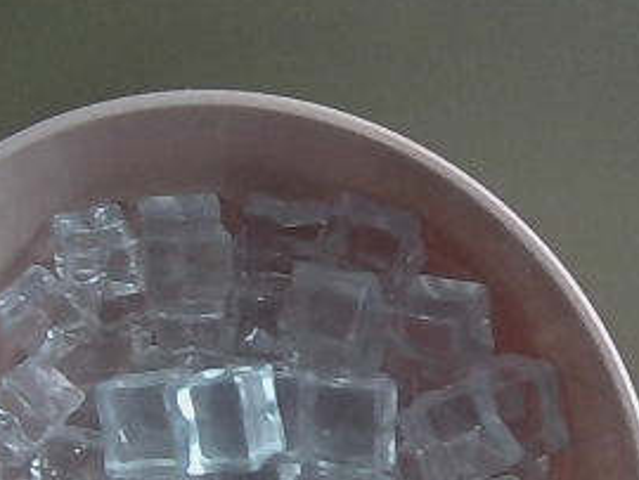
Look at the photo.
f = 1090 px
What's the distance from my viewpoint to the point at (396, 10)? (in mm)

It's roughly 341 millimeters from the lens.

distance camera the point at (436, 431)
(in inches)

Estimated at 10.8 inches.

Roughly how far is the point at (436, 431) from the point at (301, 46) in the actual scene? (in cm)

Just about 13.4 centimeters.

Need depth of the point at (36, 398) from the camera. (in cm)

Approximately 29.9 centimeters.

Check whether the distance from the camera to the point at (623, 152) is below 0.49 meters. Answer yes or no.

Yes

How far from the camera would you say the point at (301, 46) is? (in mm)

Maybe 347 millimeters.

